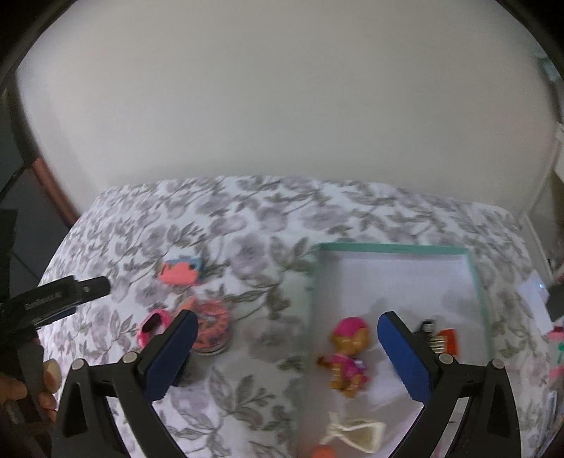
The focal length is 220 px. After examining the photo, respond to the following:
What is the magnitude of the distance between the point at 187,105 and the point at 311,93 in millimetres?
267

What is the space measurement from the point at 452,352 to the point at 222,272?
31.4 cm

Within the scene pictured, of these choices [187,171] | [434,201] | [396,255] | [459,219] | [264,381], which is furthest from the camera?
[187,171]

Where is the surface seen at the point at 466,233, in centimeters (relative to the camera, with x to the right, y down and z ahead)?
(31.7, -2.7, 28.4)

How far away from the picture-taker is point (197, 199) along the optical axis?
41.9 cm

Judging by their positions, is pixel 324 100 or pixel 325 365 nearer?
pixel 325 365

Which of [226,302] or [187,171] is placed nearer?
[226,302]

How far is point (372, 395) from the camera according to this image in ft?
0.574

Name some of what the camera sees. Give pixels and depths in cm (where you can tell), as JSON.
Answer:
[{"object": "jar", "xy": [212, 328], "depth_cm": 21.6}, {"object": "cream hair clip", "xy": [356, 432]}, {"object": "teal-rimmed white box", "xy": [391, 247], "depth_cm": 25.9}]

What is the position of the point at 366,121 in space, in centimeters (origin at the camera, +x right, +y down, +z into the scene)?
(14.2, -22.4, 31.8)

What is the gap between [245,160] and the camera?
439 millimetres

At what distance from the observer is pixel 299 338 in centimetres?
23.1

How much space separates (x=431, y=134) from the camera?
28.9 cm

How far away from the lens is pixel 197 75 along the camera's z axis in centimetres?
30.7

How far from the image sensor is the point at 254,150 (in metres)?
0.418

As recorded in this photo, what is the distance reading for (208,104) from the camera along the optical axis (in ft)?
1.166

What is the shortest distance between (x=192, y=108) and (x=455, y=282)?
1.897ft

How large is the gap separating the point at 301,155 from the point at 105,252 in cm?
48.0
